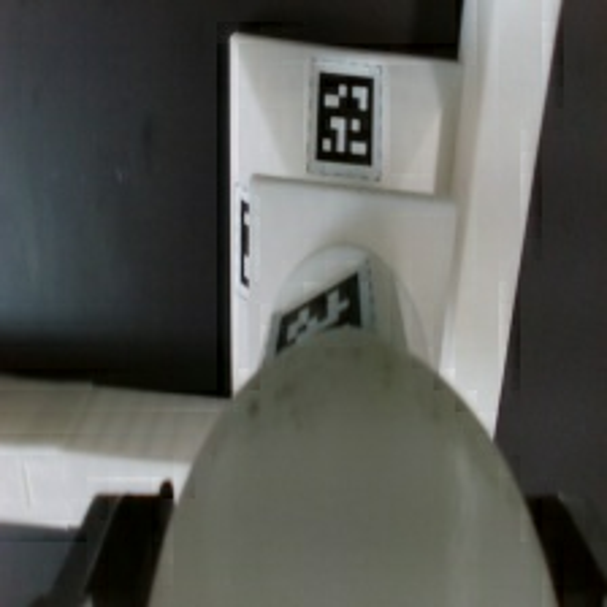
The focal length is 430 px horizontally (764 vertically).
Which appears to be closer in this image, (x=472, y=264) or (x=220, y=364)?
(x=472, y=264)

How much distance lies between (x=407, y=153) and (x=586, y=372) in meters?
0.110

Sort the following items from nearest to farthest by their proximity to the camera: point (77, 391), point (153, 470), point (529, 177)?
point (529, 177) < point (153, 470) < point (77, 391)

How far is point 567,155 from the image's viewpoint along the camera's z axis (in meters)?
0.173

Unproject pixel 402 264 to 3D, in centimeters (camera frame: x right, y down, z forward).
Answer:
(2.6, -0.5, 11.7)

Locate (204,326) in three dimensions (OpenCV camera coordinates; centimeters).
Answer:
(-4.6, 0.7, 19.1)

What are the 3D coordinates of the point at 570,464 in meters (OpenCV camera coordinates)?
(0.125, 0.044, 0.204)

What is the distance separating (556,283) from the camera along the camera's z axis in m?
0.185

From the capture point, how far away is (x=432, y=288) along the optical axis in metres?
0.119

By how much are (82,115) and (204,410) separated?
8.4 centimetres

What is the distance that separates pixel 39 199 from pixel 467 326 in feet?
0.574

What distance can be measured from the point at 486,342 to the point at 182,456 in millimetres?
119

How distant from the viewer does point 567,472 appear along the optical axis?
0.205 metres

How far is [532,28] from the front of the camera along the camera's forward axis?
0.133 meters

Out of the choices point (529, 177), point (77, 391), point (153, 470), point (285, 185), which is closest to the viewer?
point (285, 185)

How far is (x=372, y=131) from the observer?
0.153 meters

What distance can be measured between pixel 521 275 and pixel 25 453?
0.684ft

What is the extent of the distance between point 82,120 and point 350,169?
4.28 inches

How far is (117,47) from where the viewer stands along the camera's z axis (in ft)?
0.546

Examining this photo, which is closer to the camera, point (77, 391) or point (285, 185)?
point (285, 185)

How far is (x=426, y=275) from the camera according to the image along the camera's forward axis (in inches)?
4.64

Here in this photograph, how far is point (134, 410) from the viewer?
0.607ft
